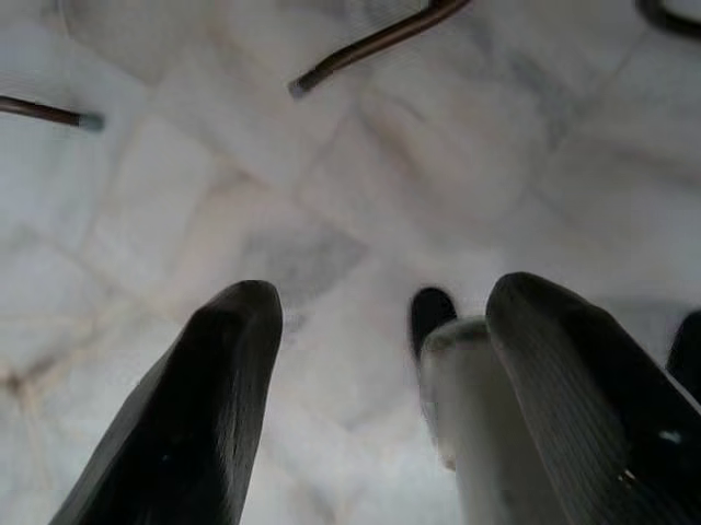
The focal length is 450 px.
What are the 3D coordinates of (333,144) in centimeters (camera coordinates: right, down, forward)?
(-3.4, -18.2, 66.7)

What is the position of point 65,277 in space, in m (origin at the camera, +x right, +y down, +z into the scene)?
(-0.467, 0.018, 0.708)

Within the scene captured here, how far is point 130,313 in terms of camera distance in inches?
27.32

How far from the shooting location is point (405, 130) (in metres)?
0.656

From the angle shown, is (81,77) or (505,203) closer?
(505,203)

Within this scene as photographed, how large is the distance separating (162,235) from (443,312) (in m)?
0.444

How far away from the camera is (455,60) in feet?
2.128

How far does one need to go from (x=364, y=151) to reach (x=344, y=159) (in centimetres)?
3.2

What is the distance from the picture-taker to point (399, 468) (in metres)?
0.654

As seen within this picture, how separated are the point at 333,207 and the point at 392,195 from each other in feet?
0.295

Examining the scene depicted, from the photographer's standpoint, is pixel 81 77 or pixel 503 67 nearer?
pixel 503 67

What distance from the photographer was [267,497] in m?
0.672

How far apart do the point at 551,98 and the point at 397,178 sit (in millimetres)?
249

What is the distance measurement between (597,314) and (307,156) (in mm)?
624

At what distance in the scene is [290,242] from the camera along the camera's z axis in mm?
672

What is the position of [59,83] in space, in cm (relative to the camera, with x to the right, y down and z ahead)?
(-52.0, -32.1, 77.1)

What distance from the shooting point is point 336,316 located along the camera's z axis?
665 mm

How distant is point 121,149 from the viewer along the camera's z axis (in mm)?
712

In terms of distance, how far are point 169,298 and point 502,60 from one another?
2.013 ft

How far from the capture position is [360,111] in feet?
2.179
